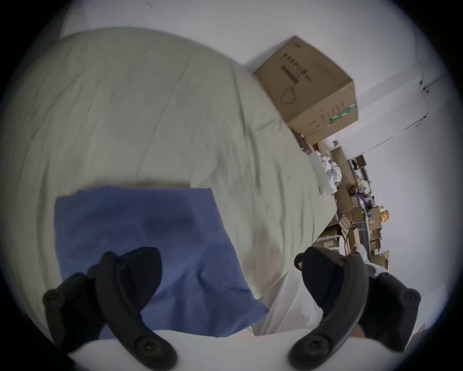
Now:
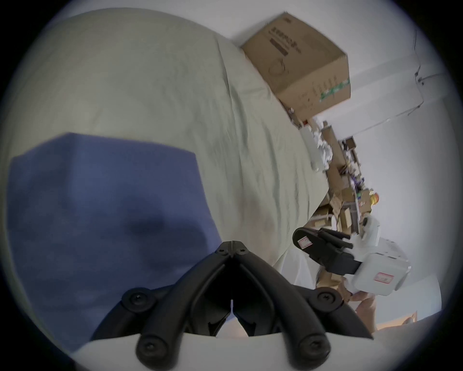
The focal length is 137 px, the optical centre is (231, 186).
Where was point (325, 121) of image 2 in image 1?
[335, 141]
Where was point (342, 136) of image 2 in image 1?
[351, 155]
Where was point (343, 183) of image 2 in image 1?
[352, 203]
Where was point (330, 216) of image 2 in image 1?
[338, 236]
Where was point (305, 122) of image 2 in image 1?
[315, 146]
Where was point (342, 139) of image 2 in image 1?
[352, 158]
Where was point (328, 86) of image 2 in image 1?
[336, 111]
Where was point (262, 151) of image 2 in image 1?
[272, 186]
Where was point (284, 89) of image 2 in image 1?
[295, 117]
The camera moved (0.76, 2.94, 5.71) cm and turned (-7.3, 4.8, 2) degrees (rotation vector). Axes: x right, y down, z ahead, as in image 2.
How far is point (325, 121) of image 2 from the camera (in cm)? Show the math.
Match in image 1: (335, 141)
Lens distortion: too large to triangulate
Estimated depth ≈ 209.5 cm
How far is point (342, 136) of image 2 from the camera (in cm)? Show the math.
Match in image 1: (351, 155)
Lens distortion: too large to triangulate
Estimated depth ≈ 204.9 cm
